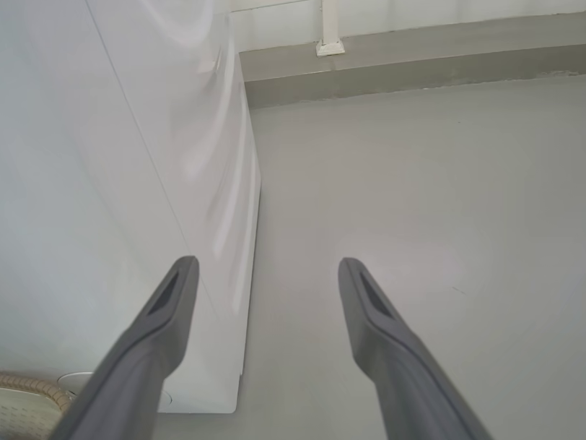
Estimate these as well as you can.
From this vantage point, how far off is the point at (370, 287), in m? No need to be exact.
0.10

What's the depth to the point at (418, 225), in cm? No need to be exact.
59

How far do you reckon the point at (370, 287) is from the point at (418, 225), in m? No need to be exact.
0.52

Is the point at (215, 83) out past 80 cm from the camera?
No

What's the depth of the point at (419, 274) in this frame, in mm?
515

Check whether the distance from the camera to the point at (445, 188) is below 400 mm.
No

